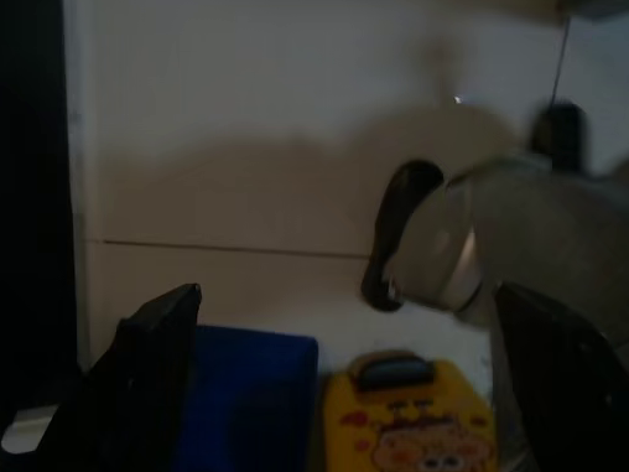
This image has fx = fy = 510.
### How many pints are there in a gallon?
There are 8 pints in a gallon.

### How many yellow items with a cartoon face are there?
One.

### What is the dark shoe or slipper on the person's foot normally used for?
It is worn to protect and cushion the foot while walking.

### From the camera's viewpoint, is the yellow cartoon pack seen at 420,462 closer in than the surface at 494,29?
Yes

### What's the camera's distance to the surface at 416,27? Say it as you would aloud.
Five hundred fifty-three millimetres

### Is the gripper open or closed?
Open.

